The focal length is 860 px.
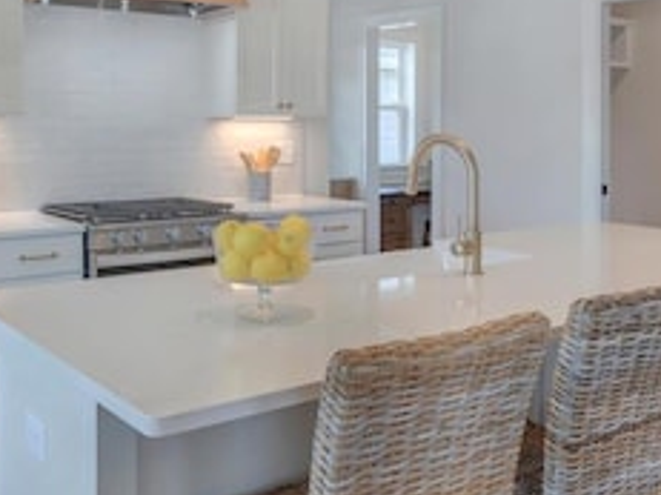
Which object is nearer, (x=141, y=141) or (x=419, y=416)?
(x=419, y=416)

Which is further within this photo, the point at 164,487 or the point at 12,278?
the point at 12,278

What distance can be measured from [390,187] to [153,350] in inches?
240

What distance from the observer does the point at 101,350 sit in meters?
1.58

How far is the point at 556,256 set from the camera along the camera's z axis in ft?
8.65

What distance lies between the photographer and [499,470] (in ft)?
4.54

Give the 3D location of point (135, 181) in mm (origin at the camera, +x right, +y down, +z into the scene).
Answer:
(-975, -348, 4394)

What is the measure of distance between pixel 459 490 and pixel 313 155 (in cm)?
373

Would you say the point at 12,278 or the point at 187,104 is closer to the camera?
the point at 12,278

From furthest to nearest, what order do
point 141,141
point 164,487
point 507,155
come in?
1. point 507,155
2. point 141,141
3. point 164,487

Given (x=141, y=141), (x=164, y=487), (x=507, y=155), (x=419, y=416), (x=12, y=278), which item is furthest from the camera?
(x=507, y=155)

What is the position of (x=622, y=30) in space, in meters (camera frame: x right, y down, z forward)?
(2.16, -1.61, 6.12)

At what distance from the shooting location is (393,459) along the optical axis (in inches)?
48.4

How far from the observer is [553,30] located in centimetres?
499

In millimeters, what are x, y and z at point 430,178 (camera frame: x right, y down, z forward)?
(763, -533, 6419)

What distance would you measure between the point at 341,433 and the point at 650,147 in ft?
18.8

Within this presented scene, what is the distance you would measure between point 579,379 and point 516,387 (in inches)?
6.7

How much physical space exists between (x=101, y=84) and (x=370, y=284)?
8.23ft

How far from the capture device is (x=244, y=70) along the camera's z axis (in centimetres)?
438

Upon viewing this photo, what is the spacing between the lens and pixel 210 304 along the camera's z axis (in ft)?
6.46

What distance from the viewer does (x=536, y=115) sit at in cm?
517

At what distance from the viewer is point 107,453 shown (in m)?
1.54

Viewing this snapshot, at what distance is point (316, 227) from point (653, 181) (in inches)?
124
